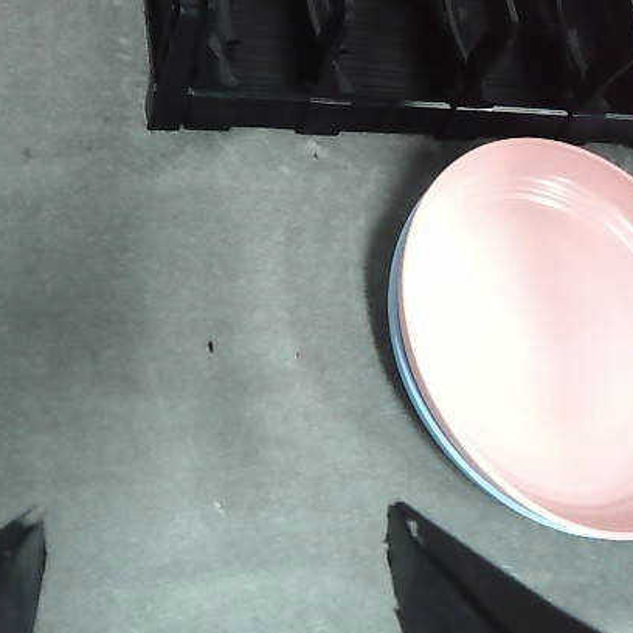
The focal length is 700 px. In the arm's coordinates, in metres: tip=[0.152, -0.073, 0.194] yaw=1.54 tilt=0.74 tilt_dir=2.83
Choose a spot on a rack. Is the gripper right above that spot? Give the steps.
Rack: pixel (408, 56)
Where the gripper would land: (113, 578)
Offset right in the image ~ 0.147 m
Offset up in the image ~ 0.275 m
Image right, in the arm's axes = (cos(yaw), sin(yaw)) = (cos(1.54), sin(1.54)) = (0.031, 1.000)
Image up, in the arm's axes = (-sin(yaw), cos(yaw)) = (-1.000, 0.031)
Move = offset right * image right + offset up * image up = 0.147 * (0.031, 1.000) + 0.275 * (-1.000, 0.031) = (-0.270, 0.156) m
Goal = tip + move = (0.152, -0.073) + (-0.270, 0.156) = (-0.118, 0.083) m
Distance to move = sqrt((-0.270)**2 + 0.156**2) = 0.312 m
Lined up (within 0.02 m)? 0.312 >= 0.02, so no
